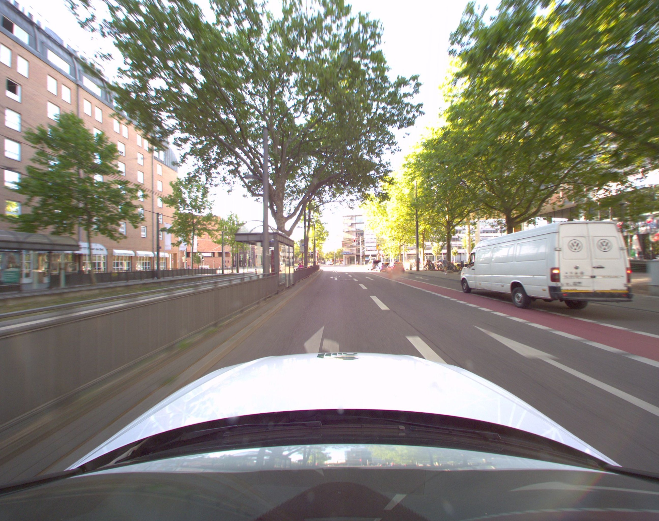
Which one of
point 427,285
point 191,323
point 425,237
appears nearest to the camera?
point 191,323

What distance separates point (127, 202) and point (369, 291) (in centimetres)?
1798

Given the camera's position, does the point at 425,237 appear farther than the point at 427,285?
Yes

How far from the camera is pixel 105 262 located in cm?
3199

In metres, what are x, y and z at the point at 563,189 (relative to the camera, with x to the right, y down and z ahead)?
(18.79, -5.62, 20.23)

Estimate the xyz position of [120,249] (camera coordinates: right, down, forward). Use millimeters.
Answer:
(-29511, -1351, 33985)

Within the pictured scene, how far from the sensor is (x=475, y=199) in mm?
19887

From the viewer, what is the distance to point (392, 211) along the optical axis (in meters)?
35.3

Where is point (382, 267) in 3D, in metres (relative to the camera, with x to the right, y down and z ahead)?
(7.36, 1.25, 37.42)

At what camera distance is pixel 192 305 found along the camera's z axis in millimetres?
4316

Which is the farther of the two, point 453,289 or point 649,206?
point 649,206

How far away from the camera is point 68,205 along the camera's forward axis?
52.3ft

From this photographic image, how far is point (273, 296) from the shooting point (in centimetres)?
974

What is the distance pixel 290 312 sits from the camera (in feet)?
24.6

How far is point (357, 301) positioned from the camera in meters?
9.48

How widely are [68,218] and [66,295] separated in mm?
6500

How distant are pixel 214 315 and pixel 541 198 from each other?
3027cm

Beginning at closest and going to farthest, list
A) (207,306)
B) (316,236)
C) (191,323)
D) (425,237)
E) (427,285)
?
(191,323) → (207,306) → (427,285) → (316,236) → (425,237)

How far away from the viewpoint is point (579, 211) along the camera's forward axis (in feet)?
70.1

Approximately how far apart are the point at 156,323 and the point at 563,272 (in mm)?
8980

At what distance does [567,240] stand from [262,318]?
27.0 feet

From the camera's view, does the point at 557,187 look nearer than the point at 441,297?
No

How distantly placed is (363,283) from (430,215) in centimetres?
2276
